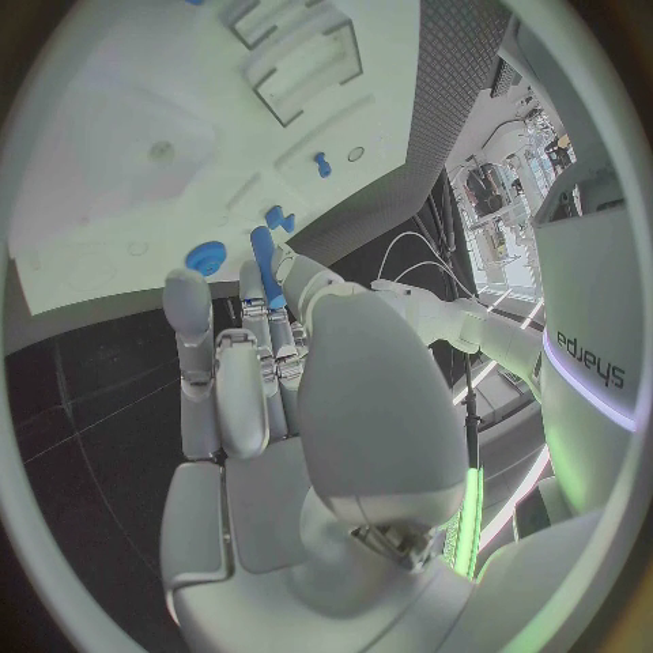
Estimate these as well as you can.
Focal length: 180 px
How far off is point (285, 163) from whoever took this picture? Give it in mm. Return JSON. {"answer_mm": 159}
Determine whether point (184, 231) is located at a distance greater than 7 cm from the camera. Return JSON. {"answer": true}
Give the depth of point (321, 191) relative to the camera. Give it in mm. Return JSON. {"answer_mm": 236}
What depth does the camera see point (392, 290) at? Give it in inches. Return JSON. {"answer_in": 13.0}
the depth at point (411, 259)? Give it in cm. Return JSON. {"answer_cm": 69.2}
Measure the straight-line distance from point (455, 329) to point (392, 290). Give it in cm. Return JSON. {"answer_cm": 20.8}
